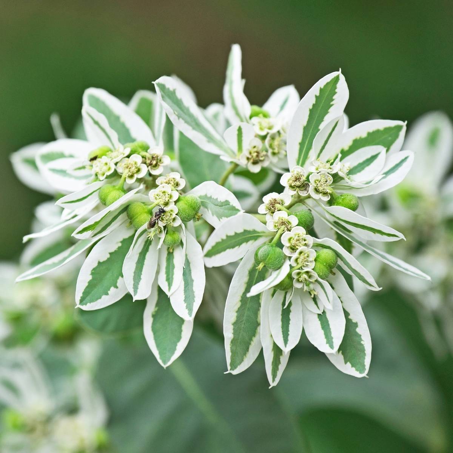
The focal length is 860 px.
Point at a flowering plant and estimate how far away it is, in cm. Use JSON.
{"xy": [213, 187], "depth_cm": 20.8}
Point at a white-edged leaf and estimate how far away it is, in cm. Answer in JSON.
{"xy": [243, 316], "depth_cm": 20.9}
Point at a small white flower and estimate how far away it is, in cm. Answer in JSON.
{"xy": [254, 156], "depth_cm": 22.4}
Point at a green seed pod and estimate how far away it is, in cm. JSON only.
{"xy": [188, 207], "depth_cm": 20.7}
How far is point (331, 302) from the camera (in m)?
0.207
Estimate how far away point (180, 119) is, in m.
0.215
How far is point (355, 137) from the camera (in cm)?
21.7
